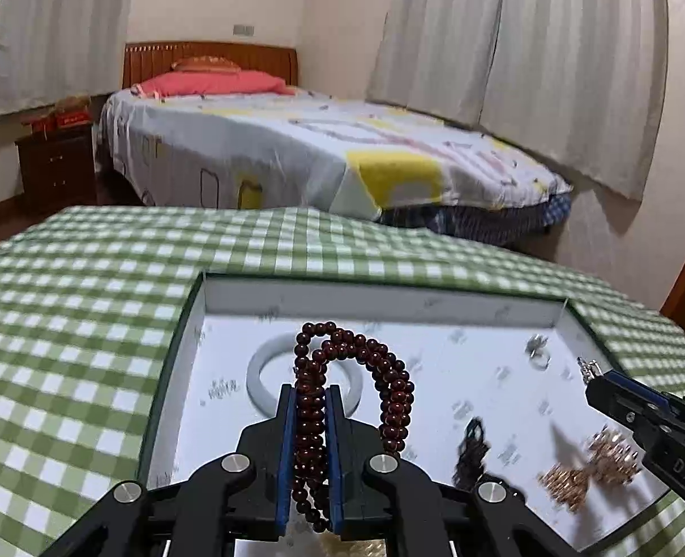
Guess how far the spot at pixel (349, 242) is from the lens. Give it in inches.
~15.8in.
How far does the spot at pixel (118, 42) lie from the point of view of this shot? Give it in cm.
~141.6cm.
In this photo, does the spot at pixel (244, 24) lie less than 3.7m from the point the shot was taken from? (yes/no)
Yes.
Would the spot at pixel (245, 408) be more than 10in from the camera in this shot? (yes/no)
No.
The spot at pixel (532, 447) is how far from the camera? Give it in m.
~0.184m.
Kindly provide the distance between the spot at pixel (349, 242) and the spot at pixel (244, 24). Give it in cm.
~260.6cm.
